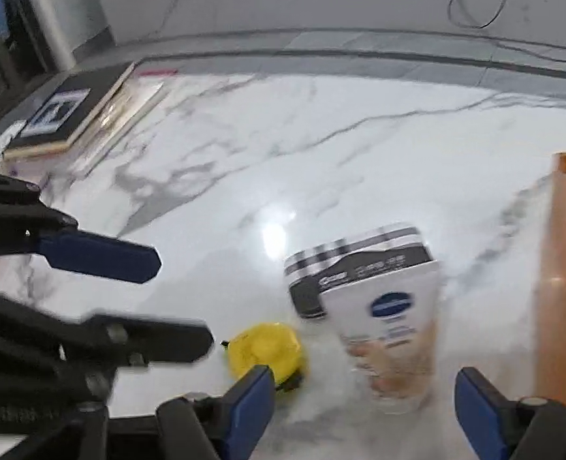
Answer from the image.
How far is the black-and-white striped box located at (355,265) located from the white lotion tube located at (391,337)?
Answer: Around 11.5 cm, point to point.
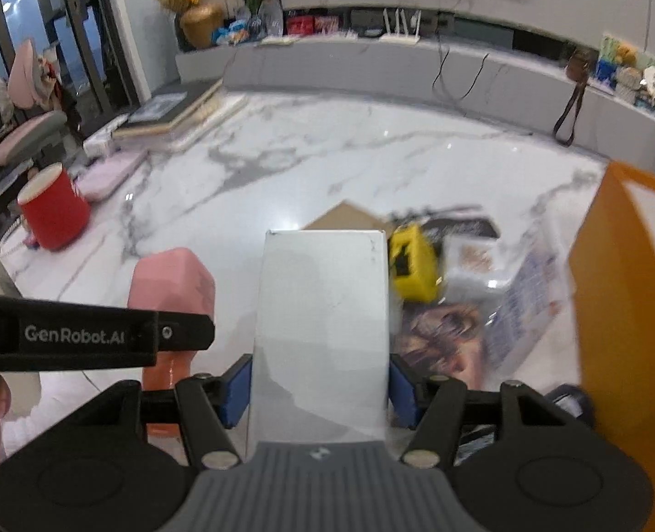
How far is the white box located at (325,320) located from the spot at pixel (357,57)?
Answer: Around 178.6 cm, point to point.
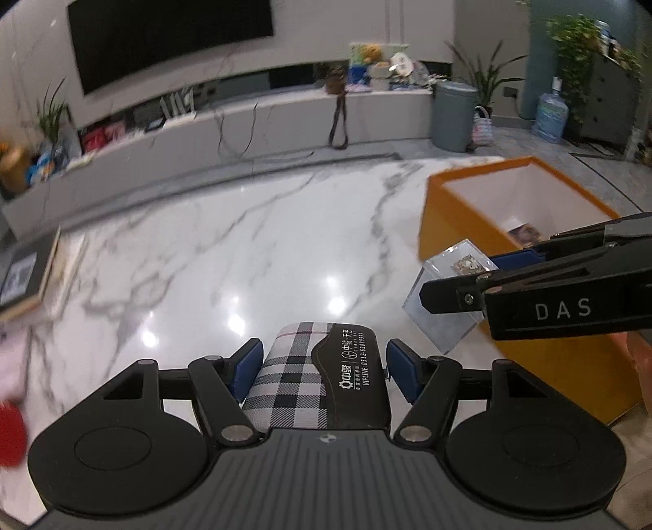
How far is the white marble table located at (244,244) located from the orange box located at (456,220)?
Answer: Around 28.0 cm, point to point.
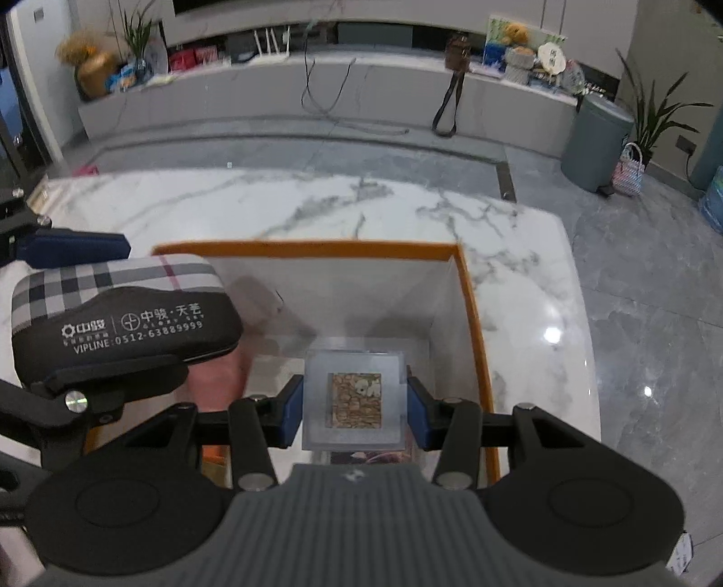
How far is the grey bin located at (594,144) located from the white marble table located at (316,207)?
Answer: Around 129.9 cm, point to point.
